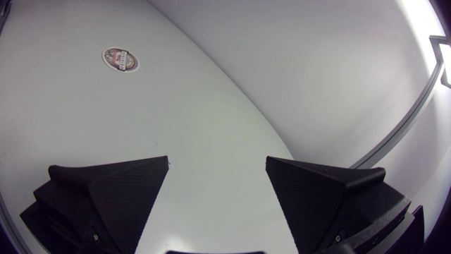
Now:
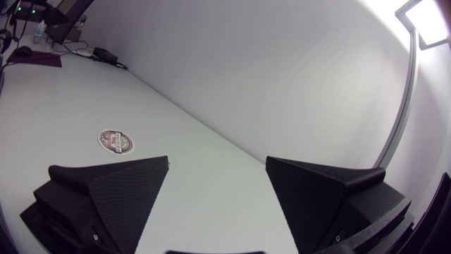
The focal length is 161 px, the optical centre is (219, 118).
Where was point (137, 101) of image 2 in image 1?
[148, 25]
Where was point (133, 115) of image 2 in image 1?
[142, 37]
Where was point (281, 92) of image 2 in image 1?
[297, 49]
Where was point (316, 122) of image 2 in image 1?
[322, 89]
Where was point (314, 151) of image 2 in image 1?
[313, 116]
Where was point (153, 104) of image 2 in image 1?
[165, 30]
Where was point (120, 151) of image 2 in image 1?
[123, 69]
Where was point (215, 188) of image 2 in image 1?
[214, 121]
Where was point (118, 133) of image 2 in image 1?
[125, 52]
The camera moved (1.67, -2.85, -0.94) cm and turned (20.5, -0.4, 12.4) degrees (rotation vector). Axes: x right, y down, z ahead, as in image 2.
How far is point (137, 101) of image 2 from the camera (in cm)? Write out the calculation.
Same point in image 1: (148, 25)
Lens distortion: too large to triangulate
Depth ≈ 63.8 cm
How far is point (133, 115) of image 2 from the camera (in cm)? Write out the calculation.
Same point in image 1: (142, 37)
Lens distortion: too large to triangulate
Depth ≈ 50.8 cm
